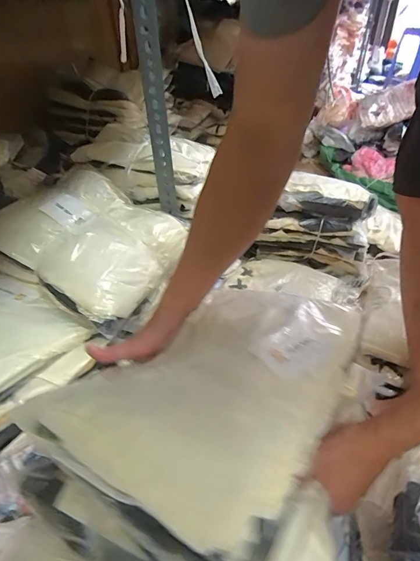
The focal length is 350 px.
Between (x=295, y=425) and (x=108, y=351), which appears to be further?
(x=108, y=351)

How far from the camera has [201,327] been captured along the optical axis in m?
0.45

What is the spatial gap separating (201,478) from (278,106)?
1.075ft

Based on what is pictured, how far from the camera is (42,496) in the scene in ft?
1.05

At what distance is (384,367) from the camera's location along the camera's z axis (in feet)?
2.27

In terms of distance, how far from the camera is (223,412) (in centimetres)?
28.5

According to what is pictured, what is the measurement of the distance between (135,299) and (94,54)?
1205 millimetres

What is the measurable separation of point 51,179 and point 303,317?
40.84 inches

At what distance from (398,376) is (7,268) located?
0.78 m

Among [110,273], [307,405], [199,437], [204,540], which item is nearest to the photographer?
[204,540]

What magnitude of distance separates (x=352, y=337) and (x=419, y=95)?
13.86 inches

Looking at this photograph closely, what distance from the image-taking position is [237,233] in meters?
0.41

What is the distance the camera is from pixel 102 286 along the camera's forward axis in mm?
574

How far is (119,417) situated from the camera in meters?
0.29

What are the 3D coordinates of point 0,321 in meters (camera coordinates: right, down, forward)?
(-0.320, 0.063, 0.553)

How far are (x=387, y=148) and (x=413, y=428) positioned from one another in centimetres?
164.5

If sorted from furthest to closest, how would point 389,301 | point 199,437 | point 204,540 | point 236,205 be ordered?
point 389,301
point 236,205
point 199,437
point 204,540

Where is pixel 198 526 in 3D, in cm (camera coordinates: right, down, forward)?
(-0.7, 15.8, 22.3)

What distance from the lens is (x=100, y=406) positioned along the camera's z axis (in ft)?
1.01

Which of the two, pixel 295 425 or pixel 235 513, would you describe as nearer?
pixel 235 513

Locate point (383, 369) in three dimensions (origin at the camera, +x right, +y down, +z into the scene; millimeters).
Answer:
(359, 184, 692)

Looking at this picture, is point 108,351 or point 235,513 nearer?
point 235,513

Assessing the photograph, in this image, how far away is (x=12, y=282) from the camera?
0.63 m
